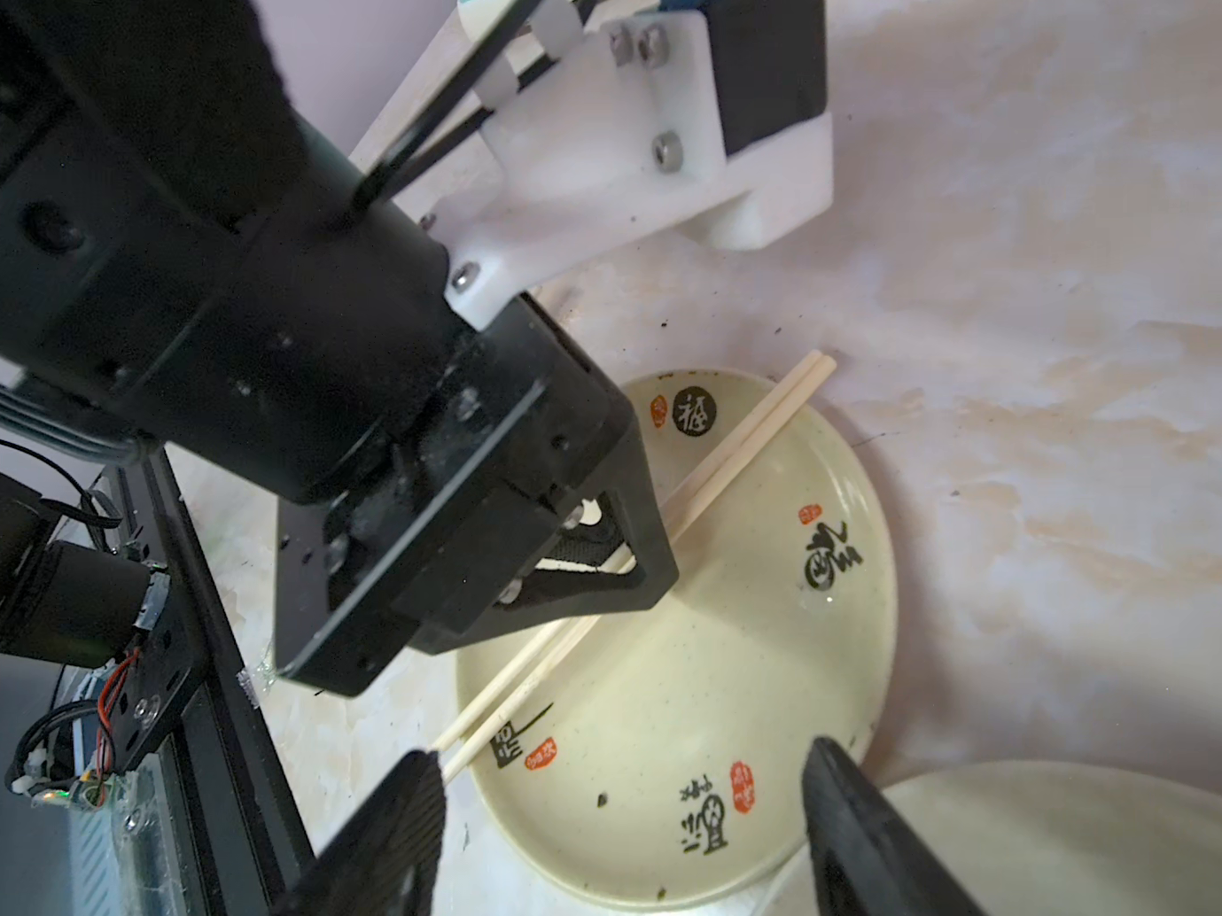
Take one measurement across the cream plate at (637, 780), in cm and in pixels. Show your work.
Real span ≈ 12.2 cm
Edges: (559, 883), (888, 534)
Span in the image = √((888 − 559)² + (883 − 534)²) = 480 px
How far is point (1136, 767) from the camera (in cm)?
12.5
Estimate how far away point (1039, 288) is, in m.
0.178
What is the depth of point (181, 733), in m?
0.328
